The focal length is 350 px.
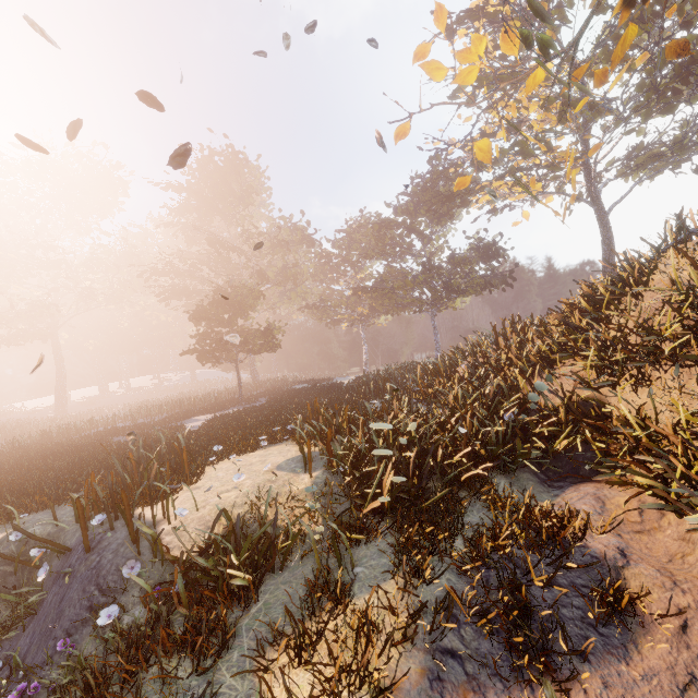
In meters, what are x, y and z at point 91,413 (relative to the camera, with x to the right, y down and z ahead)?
(-32.87, 8.27, 44.47)

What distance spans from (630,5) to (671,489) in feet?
37.3

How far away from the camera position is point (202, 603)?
450 cm

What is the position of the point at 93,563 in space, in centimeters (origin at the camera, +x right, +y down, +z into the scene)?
(-416, 349, 568)

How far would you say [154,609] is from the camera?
4.86m

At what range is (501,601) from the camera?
167 inches

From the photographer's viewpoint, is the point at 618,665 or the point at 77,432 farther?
the point at 77,432

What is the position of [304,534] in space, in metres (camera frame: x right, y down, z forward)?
(-0.78, 3.27, 6.14)

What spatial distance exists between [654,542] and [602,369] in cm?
392

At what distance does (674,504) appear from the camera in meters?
4.55

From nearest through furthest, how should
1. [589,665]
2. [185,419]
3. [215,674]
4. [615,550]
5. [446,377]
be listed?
[589,665]
[215,674]
[615,550]
[446,377]
[185,419]

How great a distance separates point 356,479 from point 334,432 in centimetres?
229

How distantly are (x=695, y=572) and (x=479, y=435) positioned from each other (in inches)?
158

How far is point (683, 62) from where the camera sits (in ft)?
66.5

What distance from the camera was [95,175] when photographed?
48.2m

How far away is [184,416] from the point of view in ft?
78.1

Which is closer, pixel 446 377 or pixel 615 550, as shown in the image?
pixel 615 550

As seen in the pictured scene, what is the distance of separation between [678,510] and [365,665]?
198 inches

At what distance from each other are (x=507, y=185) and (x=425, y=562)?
29.0 metres

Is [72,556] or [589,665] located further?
[72,556]

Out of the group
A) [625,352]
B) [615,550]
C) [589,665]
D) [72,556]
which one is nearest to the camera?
[589,665]

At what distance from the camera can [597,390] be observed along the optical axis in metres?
7.89

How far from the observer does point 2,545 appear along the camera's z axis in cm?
693
